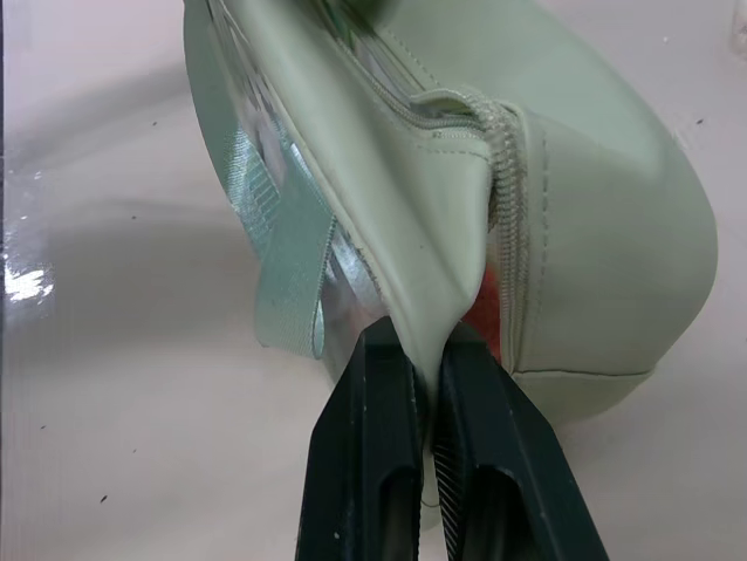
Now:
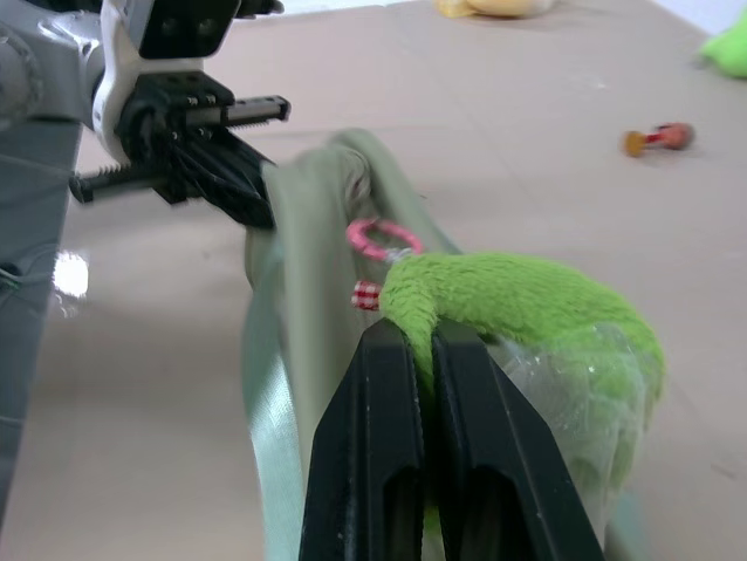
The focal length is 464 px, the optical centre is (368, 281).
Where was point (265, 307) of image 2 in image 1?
[206, 20]
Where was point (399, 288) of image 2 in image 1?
moved
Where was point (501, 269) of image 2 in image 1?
moved
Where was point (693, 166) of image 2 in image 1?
out of view
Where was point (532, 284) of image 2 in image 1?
moved
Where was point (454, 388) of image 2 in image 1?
on the gripper
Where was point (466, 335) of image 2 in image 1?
on the gripper
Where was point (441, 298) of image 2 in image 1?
moved
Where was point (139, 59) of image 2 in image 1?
out of view
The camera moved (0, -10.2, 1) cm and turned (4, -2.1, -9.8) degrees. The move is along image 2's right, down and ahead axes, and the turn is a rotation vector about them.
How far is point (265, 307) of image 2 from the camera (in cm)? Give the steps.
In image 1: (206, 20)
Lens distortion: small
Without the rotation = (206, 20) rotated by (-4, 2.1, 9.8) degrees = (272, 42)
Shift in y = 42 - 307 = -265 px
Pixels from centre = 42 - 281 = -239 px
Depth = (focal length * move down - pixels from centre * move ahead) / shift = (464 * (-10.2) - (-239) * 1) / (-265) = (-4732.8 - (-239)) / (-265) = -4493.8 / (-265) = 17.0 cm
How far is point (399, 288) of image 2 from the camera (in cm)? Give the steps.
In image 1: it moved, so can't triangulate
Estimated depth ≈ 9.7 cm
